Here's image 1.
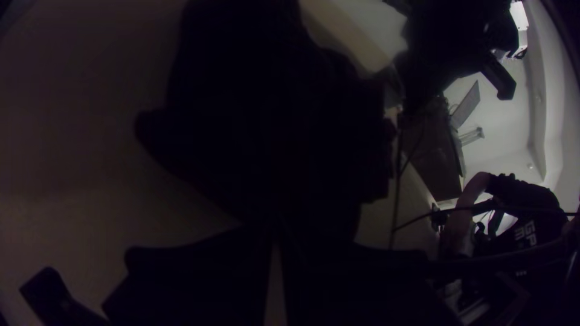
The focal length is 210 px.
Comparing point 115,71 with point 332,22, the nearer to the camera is point 115,71.
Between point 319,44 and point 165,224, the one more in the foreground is point 165,224.
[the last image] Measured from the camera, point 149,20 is 6.6 inches away.
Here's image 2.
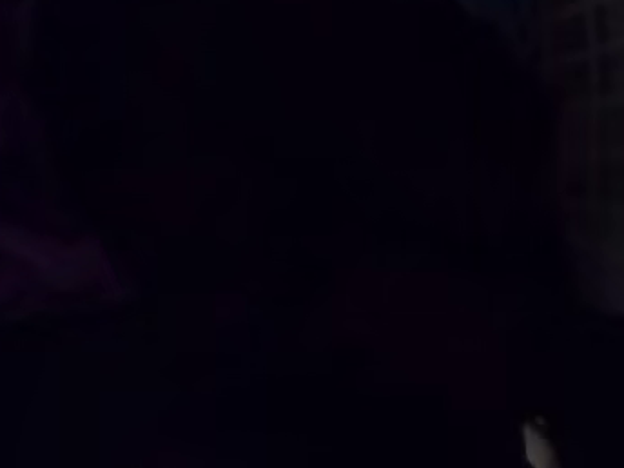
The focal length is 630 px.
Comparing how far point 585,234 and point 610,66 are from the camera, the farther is point 585,234.
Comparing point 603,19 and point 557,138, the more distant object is point 557,138.
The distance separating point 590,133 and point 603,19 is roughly 1.8 inches.
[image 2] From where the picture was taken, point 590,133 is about 9.0 inches away.
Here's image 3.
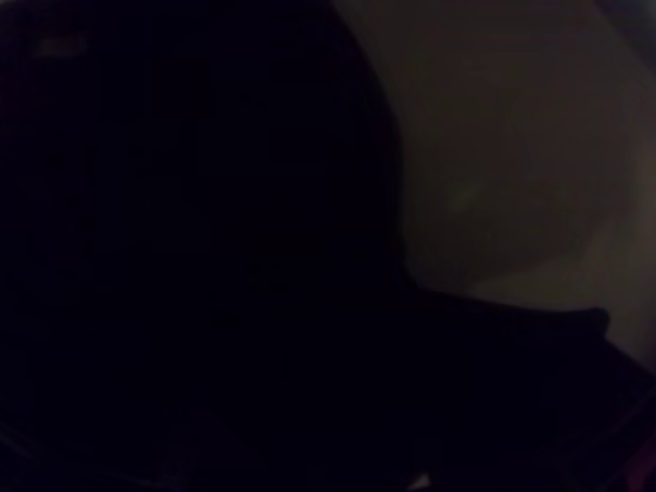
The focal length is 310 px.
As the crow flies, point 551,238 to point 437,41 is 4.1 inches.
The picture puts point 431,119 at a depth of 4.7 inches.
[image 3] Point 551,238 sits 4.6 inches from the camera.
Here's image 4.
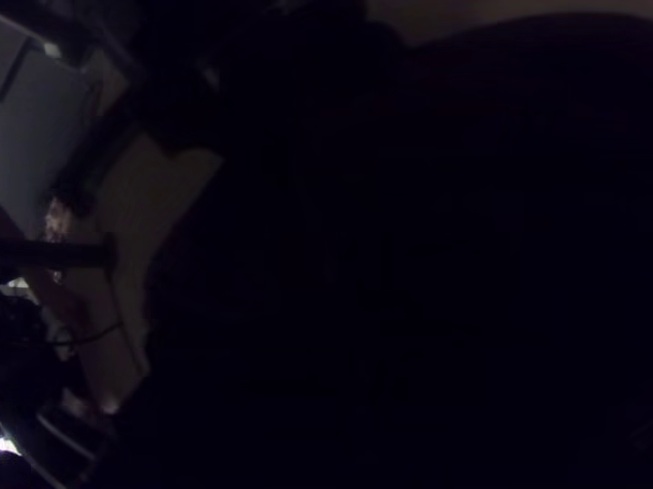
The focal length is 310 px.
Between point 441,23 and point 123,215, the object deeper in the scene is point 123,215.
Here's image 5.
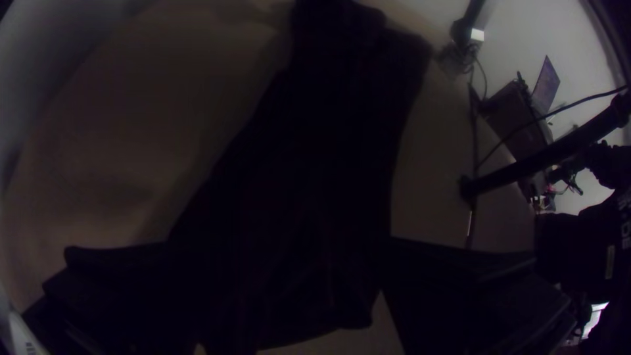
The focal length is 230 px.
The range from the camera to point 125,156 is 8.6 inches.
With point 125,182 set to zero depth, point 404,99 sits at 3.5 inches.
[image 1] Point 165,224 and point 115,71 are 6.2 inches apart.
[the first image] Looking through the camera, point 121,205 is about 5.3 inches away.
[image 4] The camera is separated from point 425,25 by 5.3 inches.
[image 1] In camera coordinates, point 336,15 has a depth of 16.4 inches.
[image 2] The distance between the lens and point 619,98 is 8.0 inches.
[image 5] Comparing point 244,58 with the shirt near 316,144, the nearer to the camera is the shirt near 316,144.
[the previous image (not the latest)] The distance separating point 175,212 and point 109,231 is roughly 6.8 inches.
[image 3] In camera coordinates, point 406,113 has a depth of 4.7 inches.
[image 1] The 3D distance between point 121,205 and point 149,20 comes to 8.3 inches.
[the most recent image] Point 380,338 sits 8.6 inches from the camera.
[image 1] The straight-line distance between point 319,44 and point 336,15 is 8.1 inches.
